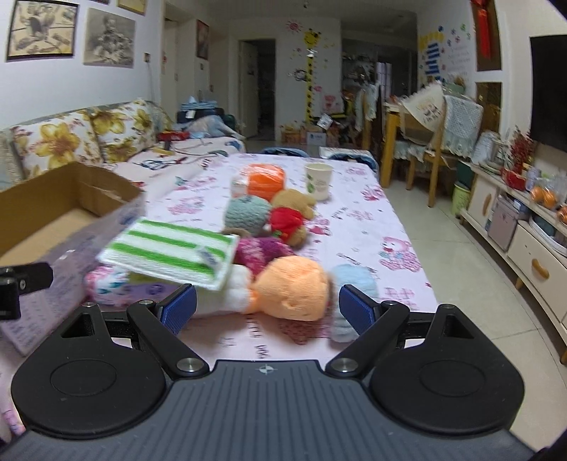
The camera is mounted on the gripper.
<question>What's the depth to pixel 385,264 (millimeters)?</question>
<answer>Around 362 mm</answer>
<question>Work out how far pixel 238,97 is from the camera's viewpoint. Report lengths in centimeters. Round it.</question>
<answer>Around 411 cm</answer>
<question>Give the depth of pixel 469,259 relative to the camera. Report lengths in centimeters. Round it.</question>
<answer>Around 111 cm</answer>
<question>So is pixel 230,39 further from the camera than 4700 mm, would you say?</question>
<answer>No</answer>
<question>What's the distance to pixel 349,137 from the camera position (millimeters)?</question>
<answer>Around 4048 mm</answer>
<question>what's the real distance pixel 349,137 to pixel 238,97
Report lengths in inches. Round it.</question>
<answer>Around 78 in</answer>
